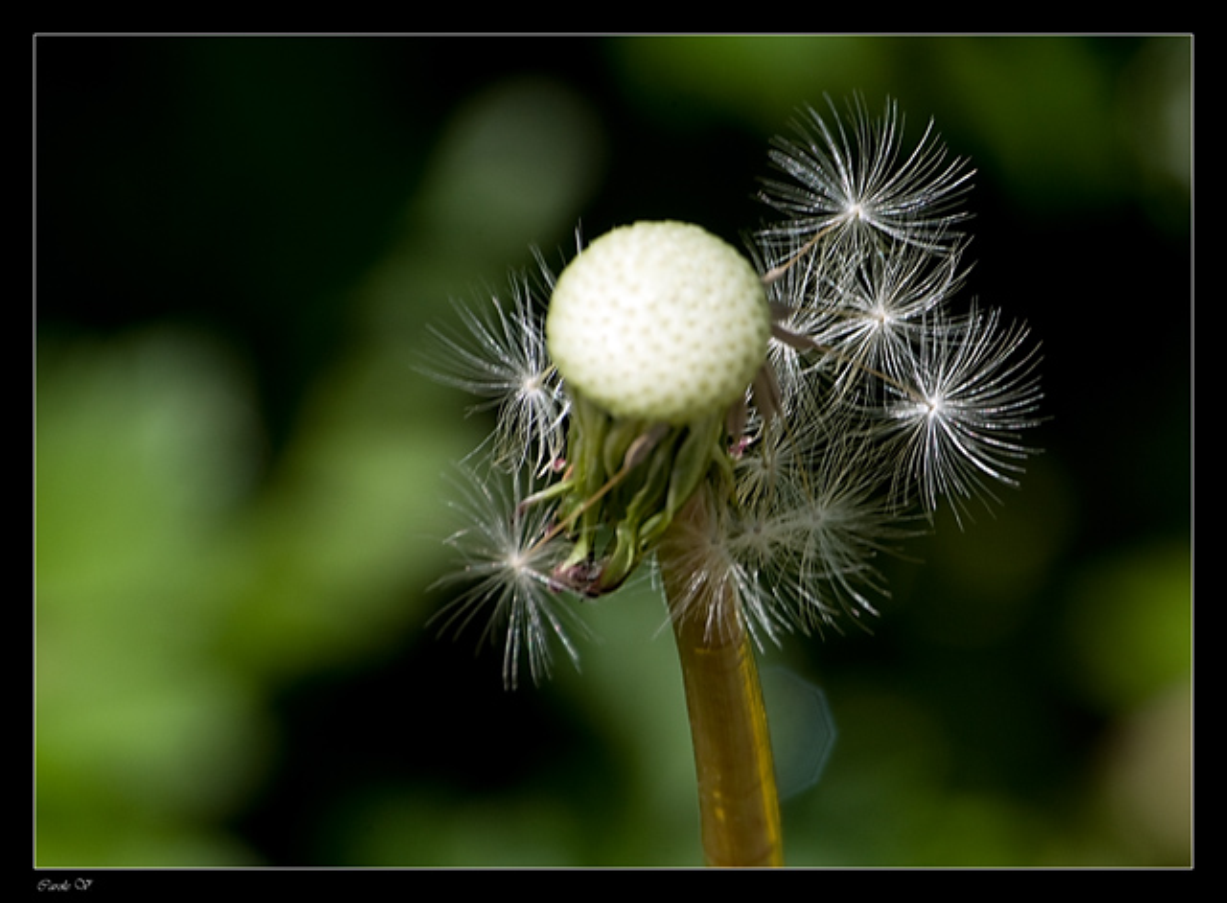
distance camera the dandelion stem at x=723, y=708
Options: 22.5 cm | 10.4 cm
10.4 cm
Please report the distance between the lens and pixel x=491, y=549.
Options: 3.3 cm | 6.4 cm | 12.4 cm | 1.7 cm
12.4 cm
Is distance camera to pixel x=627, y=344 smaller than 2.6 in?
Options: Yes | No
No
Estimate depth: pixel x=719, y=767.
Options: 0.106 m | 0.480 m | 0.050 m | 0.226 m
0.106 m
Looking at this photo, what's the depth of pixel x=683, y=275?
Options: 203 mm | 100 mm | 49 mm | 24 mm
100 mm
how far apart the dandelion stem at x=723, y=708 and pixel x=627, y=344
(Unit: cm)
2.0 cm
